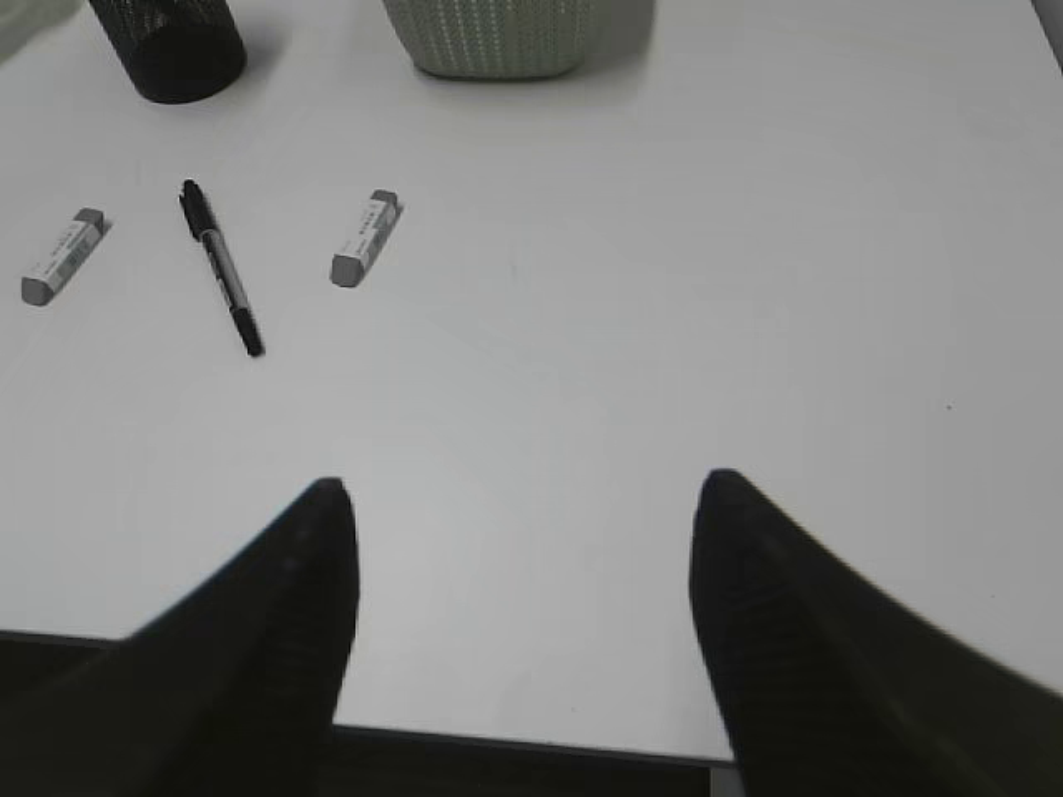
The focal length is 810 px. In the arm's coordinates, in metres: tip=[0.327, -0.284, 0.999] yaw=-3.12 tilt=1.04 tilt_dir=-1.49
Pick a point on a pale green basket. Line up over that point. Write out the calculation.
Pale green basket: at (489, 40)
Spot straight below the gripper: (581, 784)
Offset right in the image ~ -0.032 m
Offset up in the image ~ 0.397 m
Image right, in the arm's axes = (cos(yaw), sin(yaw)) = (cos(-3.12), sin(-3.12)) = (-1.000, -0.022)
Image up, in the arm's axes = (-sin(yaw), cos(yaw)) = (0.022, -1.000)
Move = offset right * image right + offset up * image up = -0.032 * (-1.000, -0.022) + 0.397 * (0.022, -1.000) = (0.041, -0.396) m
New position = tip + move = (0.327, -0.284) + (0.041, -0.396) = (0.368, -0.680) m
Length of the move = sqrt(0.041**2 + (-0.396)**2) = 0.398 m
Lined up already (within 0.02 m)? 0.398 >= 0.02, so no
